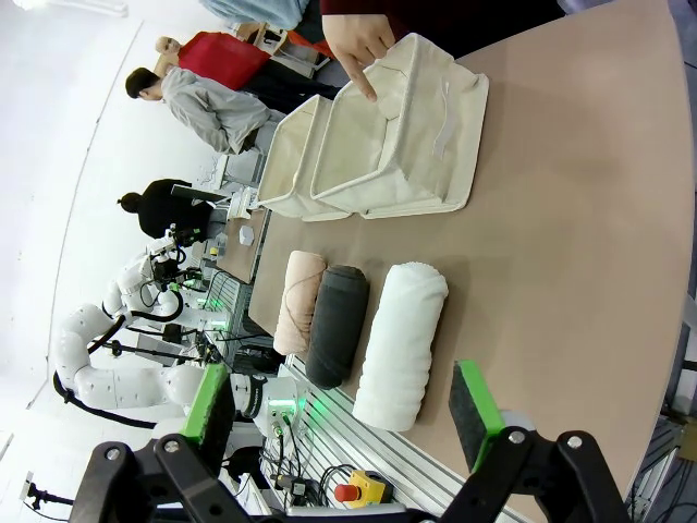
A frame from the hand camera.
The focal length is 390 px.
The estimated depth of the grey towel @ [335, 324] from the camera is 0.63 m.
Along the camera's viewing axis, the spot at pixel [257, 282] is 1.25 m out.
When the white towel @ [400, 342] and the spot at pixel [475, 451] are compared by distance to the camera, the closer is the spot at pixel [475, 451].
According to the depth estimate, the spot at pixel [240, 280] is 2.17 m from the camera.
